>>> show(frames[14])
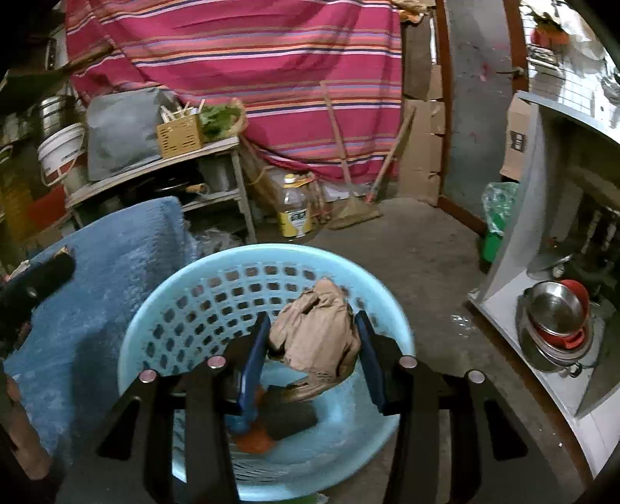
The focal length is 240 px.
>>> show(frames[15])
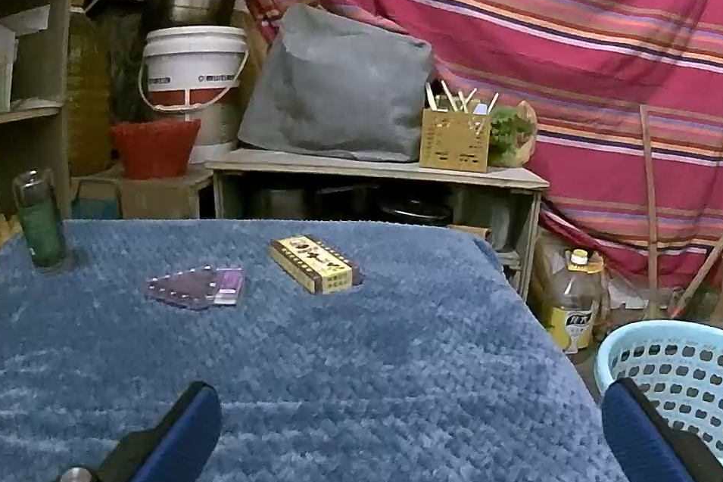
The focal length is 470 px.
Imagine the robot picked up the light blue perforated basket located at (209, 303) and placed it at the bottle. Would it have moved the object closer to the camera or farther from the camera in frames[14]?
farther

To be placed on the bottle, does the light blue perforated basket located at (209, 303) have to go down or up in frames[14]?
up

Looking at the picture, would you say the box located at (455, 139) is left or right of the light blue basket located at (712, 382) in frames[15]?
left

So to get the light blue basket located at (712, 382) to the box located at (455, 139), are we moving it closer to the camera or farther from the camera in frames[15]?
farther

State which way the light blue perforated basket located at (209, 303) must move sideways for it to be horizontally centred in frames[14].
right

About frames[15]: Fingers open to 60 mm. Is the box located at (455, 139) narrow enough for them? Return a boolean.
false

